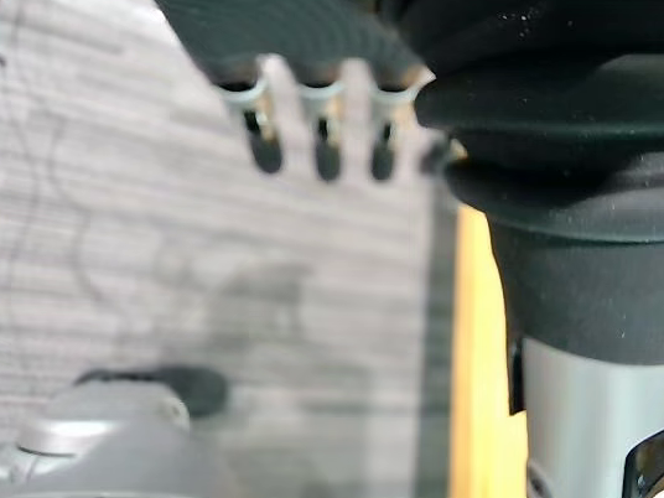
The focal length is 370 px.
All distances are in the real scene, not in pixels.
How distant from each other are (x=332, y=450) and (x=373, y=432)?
0.077 metres

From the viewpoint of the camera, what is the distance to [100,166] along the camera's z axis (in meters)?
0.560

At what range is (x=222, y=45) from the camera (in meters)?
0.100

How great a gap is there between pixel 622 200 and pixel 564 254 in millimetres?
13

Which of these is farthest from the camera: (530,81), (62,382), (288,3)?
(62,382)

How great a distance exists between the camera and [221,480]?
197mm

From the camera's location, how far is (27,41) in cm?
55.8

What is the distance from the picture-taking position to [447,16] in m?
0.060

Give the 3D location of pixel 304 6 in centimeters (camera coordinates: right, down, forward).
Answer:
(-0.6, -5.3, 8.3)

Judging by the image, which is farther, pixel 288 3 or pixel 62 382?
pixel 62 382

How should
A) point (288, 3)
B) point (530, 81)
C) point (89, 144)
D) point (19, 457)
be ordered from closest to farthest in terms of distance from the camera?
point (530, 81), point (288, 3), point (19, 457), point (89, 144)

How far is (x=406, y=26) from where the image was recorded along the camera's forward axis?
6.9cm

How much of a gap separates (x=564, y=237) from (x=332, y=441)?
2.057ft

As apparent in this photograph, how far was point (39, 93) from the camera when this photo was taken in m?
0.549

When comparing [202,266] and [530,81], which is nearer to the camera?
[530,81]

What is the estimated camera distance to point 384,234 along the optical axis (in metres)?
0.727

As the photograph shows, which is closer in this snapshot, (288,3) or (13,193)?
(288,3)

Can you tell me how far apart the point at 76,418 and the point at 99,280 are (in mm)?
326

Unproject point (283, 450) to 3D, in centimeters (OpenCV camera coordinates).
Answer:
(-7.3, 30.6, 57.3)

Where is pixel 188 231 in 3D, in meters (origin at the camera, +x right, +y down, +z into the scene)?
(-0.221, -0.028, 0.588)

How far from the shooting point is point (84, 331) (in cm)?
50.9

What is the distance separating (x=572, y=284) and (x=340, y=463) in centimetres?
63.5

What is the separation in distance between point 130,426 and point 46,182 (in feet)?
1.449
